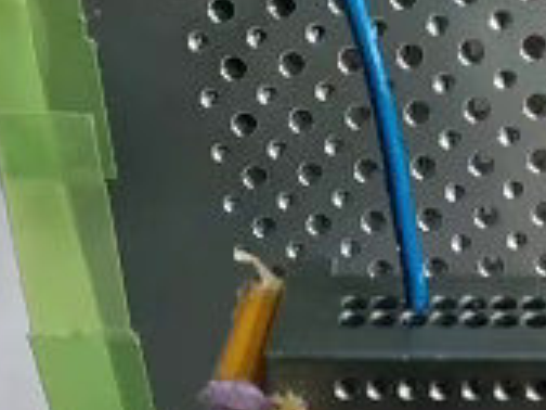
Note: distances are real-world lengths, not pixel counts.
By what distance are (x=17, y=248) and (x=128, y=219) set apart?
4.6 cm

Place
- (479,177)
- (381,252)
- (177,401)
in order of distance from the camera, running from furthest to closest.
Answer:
(177,401)
(381,252)
(479,177)

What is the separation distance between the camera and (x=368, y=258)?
0.351 m

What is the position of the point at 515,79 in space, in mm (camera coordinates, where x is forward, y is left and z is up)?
(310, -78, 41)

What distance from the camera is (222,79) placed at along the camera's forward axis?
33.3cm

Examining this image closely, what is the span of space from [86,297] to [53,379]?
1.68 inches

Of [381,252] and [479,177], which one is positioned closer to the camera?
[479,177]

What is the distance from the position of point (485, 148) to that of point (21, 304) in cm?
19.0

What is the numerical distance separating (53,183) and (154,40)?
0.228 feet

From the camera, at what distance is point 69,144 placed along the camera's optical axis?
0.358 metres

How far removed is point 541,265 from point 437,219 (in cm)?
4.1

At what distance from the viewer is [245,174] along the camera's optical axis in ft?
1.142

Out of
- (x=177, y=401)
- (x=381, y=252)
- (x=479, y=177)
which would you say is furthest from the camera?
(x=177, y=401)

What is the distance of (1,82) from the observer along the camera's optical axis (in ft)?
1.161

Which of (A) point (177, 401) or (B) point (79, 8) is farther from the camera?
(A) point (177, 401)

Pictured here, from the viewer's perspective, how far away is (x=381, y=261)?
352mm

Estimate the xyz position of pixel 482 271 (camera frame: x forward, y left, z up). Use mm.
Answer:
(345, -75, -24)

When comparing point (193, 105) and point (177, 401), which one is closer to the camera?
point (193, 105)

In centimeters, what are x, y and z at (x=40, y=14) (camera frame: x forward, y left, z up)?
(33.9, 7.5, 6.3)

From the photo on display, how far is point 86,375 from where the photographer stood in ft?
1.326

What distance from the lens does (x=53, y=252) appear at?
38.1 cm

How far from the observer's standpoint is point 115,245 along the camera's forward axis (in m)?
0.373

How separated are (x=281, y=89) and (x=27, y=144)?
9.5 cm
